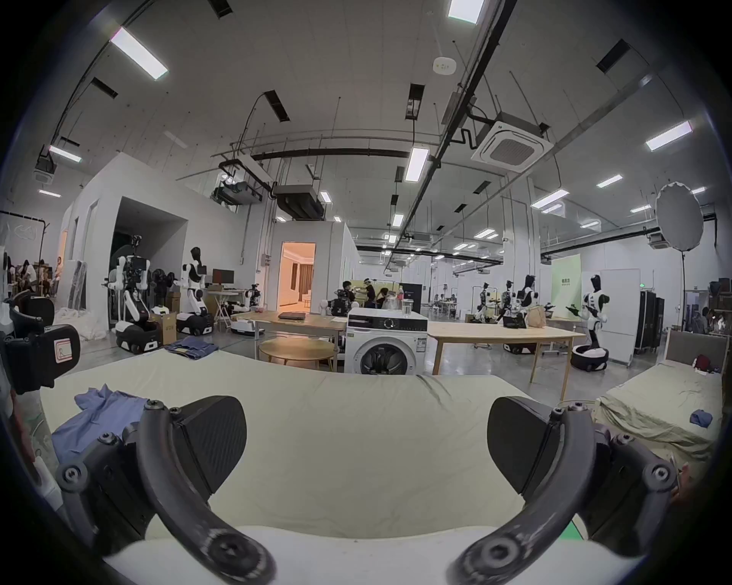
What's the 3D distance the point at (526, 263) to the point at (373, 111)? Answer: 606.1 centimetres.
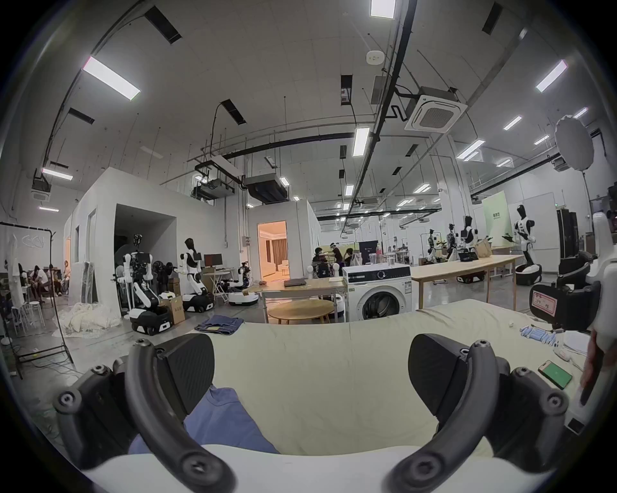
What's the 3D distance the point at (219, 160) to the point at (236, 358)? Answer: 432.9 centimetres.
